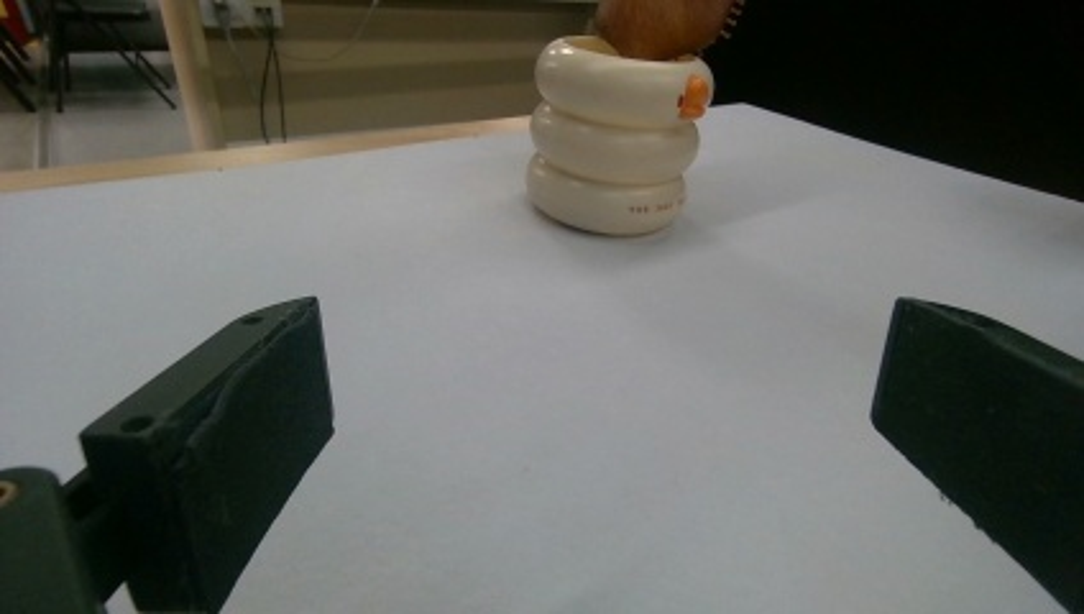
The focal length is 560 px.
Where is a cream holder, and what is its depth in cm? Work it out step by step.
Pixel: (614, 136)
Edge pixels: (592, 231), (627, 61)
Size in the image = sqrt((627 - 592)^2 + (231 - 61)^2) = 174 px
Real size: about 9.4 cm
Distance = focal length * real size / size in the image = 560 * 9.4 / 174 = 30.3 cm
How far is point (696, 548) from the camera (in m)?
0.167
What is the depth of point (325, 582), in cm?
14.9
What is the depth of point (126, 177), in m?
0.388
